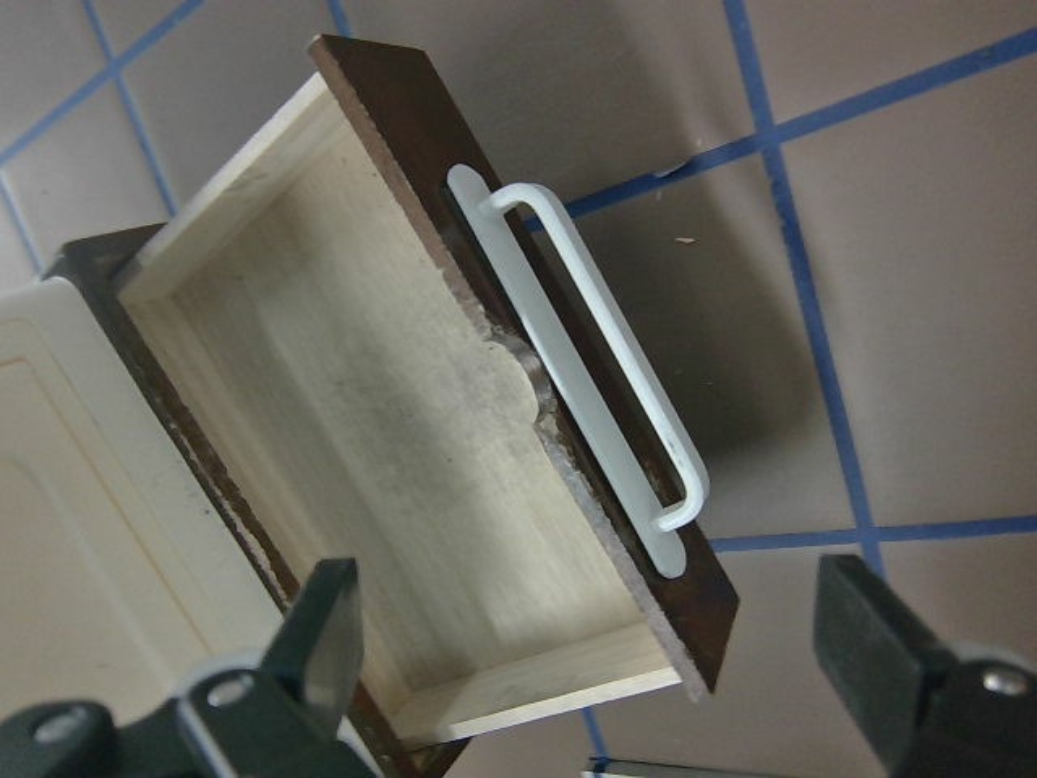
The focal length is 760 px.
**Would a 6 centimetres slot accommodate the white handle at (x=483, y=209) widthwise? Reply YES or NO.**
YES.

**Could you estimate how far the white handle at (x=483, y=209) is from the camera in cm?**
About 32.7 centimetres.

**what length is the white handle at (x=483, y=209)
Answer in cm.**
About 16.3 centimetres.

